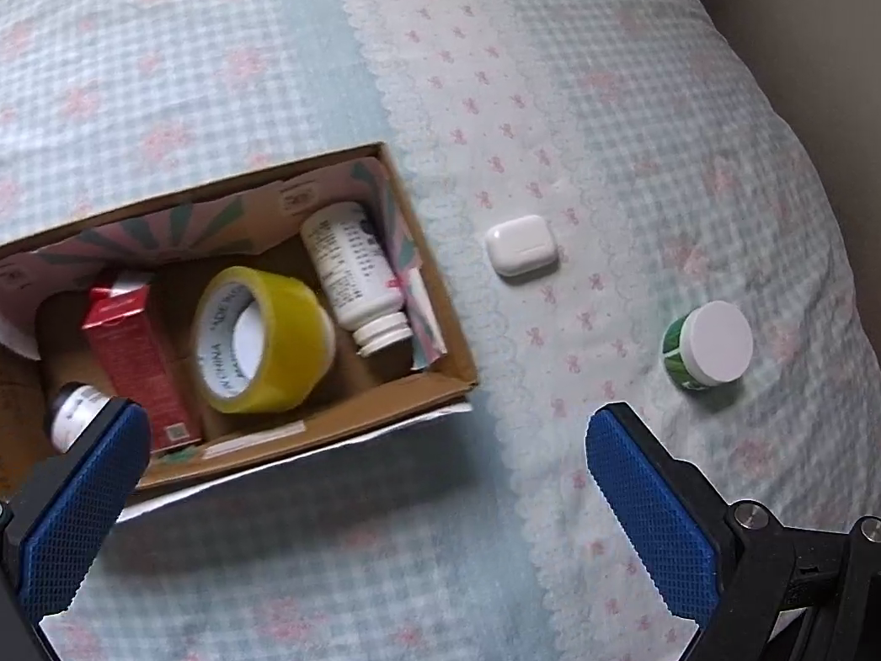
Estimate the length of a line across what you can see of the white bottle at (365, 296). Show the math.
Actual size ~ 10.7 cm
Endpoints: (327, 206), (386, 346)
Size in pixels = sqrt((386 - 327)**2 + (346 - 206)**2) = 152 px
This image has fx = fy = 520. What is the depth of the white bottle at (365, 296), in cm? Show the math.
Distance from the camera = focal length * actual size / size in pixels = 520 * 10.7 / 152 = 36.6 cm
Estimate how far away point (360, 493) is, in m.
0.347
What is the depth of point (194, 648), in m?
0.290
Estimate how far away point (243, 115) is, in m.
0.437
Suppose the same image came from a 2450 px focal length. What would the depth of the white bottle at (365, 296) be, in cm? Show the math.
Distance from the camera = focal length * actual size / size in pixels = 2450 * 10.7 / 152 = 172.5 cm
